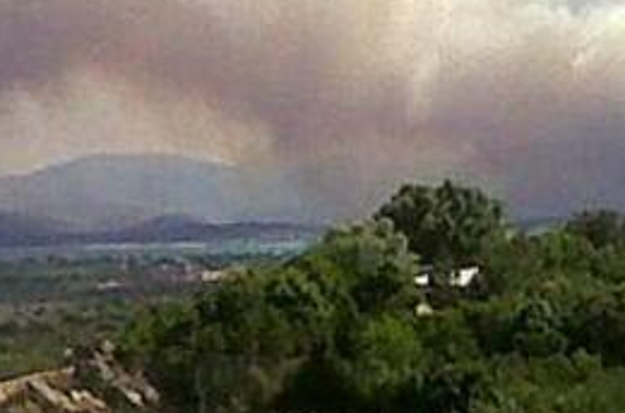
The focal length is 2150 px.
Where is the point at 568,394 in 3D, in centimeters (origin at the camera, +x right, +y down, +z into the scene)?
(371, 274, 3108)

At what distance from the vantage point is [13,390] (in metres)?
42.5

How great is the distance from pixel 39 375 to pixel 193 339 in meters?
3.59

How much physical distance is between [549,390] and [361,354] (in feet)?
28.2

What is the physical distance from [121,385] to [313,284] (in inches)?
186

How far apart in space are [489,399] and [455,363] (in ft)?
16.0

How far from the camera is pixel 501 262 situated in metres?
48.3

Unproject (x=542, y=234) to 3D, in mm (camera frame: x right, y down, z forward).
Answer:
(5806, 700, 54265)

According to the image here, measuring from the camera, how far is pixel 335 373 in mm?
40266

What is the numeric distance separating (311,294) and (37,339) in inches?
1392

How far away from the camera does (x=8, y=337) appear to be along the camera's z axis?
80916 millimetres

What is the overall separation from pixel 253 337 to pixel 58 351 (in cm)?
2441

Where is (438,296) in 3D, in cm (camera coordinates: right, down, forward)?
(272, 195, 4645)

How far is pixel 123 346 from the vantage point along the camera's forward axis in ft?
146

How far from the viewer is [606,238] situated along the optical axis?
5447cm

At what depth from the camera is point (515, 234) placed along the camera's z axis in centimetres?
5553

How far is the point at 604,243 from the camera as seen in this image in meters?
53.5

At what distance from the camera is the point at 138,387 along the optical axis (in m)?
42.2
